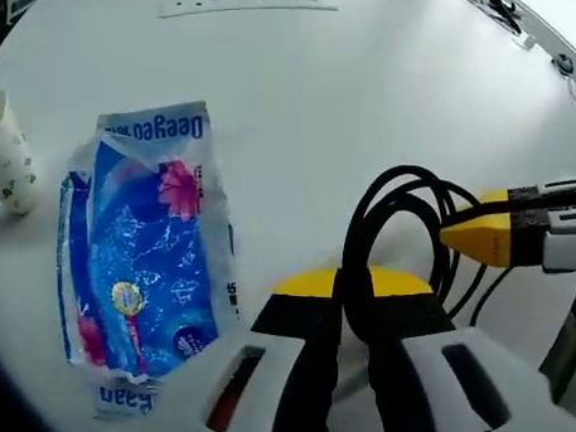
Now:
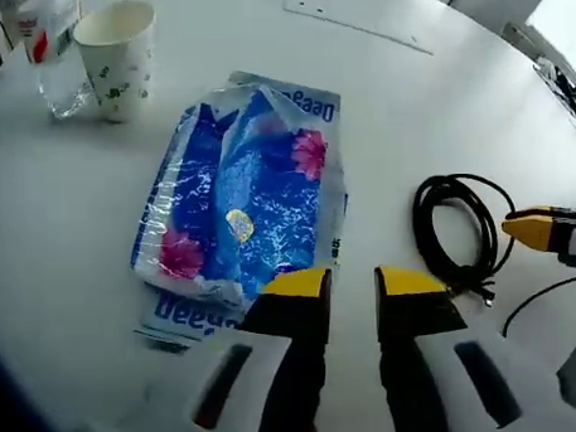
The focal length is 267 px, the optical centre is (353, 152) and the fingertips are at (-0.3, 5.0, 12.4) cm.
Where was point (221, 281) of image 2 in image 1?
[120, 367]
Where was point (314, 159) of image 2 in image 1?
[184, 194]
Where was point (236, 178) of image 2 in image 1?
[109, 246]
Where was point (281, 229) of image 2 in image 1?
[169, 288]
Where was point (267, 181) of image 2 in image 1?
[142, 238]
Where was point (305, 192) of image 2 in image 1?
[184, 236]
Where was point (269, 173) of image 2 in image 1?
[141, 227]
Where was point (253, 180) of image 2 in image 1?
[128, 242]
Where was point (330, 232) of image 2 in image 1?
[223, 276]
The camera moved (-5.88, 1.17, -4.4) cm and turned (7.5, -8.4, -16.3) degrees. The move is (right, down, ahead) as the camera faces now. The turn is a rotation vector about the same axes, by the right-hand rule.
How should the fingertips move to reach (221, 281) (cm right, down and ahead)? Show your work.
In image 1: (120, 367)
Lens distortion: too large to triangulate
Depth ≈ 9.9 cm
Right of the camera ≈ -5.9 cm
Down from the camera ≈ 5.9 cm
From the fingertips = (right, down, depth) − fingertips = (-5.9, 5.9, 9.9) − (-0.3, 5.0, 12.4) = (-5.6, 0.9, -2.5) cm
If I closed now, would that point be between the fingertips? no
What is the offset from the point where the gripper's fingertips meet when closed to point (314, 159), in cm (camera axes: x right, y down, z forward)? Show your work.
In image 1: (184, 194)
Lens distortion: too large to triangulate
Depth ≈ 19.2 cm
Right of the camera = (x − centre x) × depth / focal length = (314 − 353) × 19.2 / 267 = -2.8 cm
Down from the camera = (y − centre y) × depth / focal length = (159 − 152) × 19.2 / 267 = 0.5 cm
From the fingertips = (right, down, depth) − fingertips = (-2.8, 0.5, 19.2) − (-0.3, 5.0, 12.4) = (-2.5, -4.5, 6.8) cm
If I closed now, would that point be between the fingertips? no
